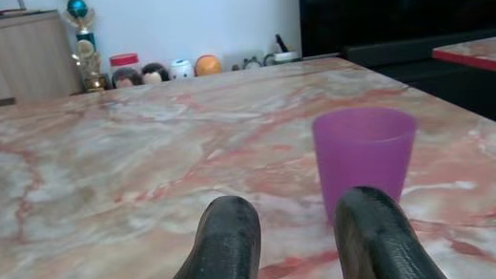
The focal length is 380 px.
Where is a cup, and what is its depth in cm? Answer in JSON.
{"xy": [362, 158], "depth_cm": 24.1}
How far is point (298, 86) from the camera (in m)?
0.698
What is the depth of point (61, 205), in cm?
37.9
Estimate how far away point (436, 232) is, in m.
0.277
